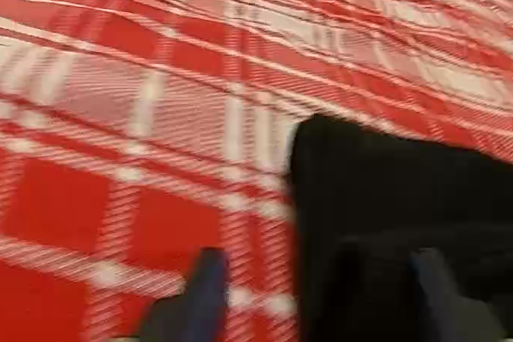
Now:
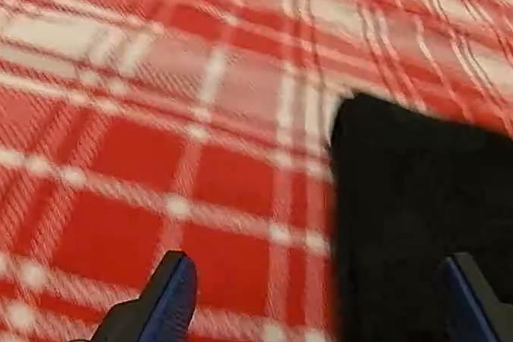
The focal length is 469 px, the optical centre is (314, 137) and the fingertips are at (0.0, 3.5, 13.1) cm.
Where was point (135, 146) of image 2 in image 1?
[55, 195]
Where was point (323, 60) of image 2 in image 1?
[274, 77]
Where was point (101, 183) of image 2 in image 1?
[14, 246]
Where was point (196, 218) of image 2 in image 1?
[130, 286]
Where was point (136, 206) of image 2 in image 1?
[57, 274]
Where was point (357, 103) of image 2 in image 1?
[318, 124]
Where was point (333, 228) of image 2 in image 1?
[298, 280]
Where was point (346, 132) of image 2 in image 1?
[307, 159]
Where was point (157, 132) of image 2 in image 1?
[80, 174]
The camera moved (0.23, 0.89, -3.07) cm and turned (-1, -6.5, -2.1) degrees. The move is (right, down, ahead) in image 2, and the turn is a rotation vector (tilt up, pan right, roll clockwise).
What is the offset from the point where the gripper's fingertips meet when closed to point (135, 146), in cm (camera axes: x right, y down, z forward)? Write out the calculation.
In image 1: (55, 195)
Lens distortion: too large to triangulate
Depth by eye ≈ 15.6 cm
Right of the camera ≈ -6.3 cm
Down from the camera ≈ 0.3 cm
From the fingertips = (right, down, depth) − fingertips = (-6.3, 0.3, 15.6) − (0.0, 3.5, 13.1) = (-6.3, -3.2, 2.5) cm
Between the fingers? no
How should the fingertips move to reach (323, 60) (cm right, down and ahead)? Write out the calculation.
In image 1: (274, 77)
Lens distortion: small
Without the rotation = (274, 77) rotated by (1, 6.5, 2.1) degrees = (330, 68)
Shift in y = 68 − 60 = 8 px, too small to triangulate
Depth by eye ≈ 26.7 cm
Right of the camera = (x − centre x) × depth / focal length = (323 − 314) × 26.7 / 469 = 0.5 cm
Down from the camera = (y − centre y) × depth / focal length = (60 − 137) × 26.7 / 469 = -4.4 cm
From the fingertips = (right, down, depth) − fingertips = (0.5, -4.4, 26.7) − (0.0, 3.5, 13.1) = (0.5, -7.9, 13.6) cm
Between the fingers? no
